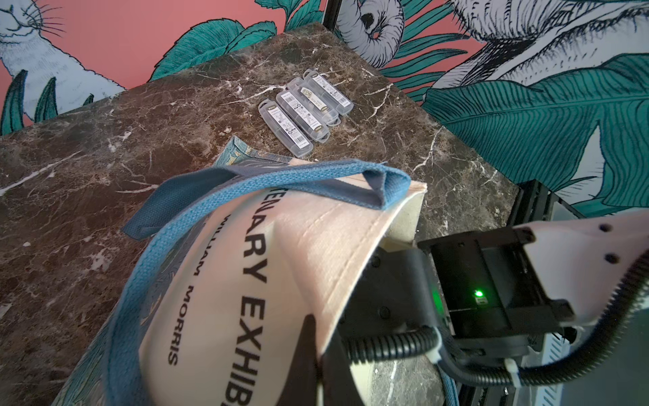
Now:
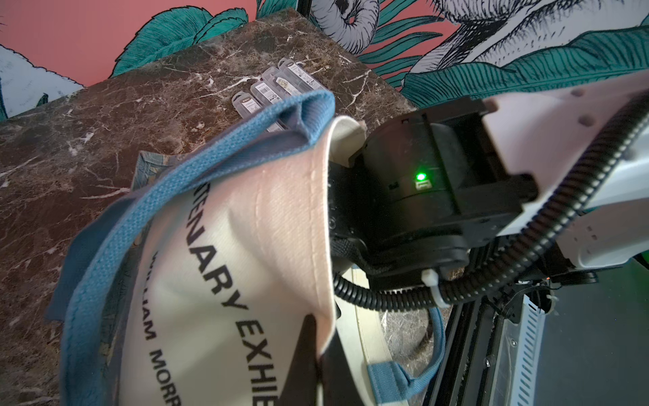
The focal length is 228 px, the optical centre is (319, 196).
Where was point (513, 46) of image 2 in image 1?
[541, 66]
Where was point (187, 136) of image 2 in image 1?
[215, 139]
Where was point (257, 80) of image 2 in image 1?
[282, 89]
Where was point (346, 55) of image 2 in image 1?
[369, 69]
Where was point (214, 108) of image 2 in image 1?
[241, 114]
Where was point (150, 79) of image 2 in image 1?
[184, 84]
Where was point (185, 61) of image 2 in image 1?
[217, 68]
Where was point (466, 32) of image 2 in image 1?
[492, 51]
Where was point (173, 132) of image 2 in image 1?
[202, 135]
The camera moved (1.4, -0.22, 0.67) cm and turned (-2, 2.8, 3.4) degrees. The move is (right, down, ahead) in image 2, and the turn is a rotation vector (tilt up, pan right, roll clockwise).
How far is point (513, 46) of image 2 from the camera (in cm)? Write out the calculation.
Match in image 1: (541, 66)
Lens distortion: small, but non-square pixels can throw off triangulation
Depth ≈ 46.7 cm
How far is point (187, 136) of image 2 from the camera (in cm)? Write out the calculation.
Match in image 1: (215, 139)
Lens distortion: small
With the camera's turn undone = (215, 139) rotated by (2, -2.8, -3.4) degrees = (197, 136)
Disparity in x = 197 - 187 = 10 px
Pixels from centre = 197 - 319 = -122 px
Depth = (focal length * move right - pixels from centre * move ahead) / disparity = (228 * 1.4 - (-122) * 0.67) / 10 = (319.2 - (-81.74)) / 10 = 400.94 / 10 = 40.1 cm
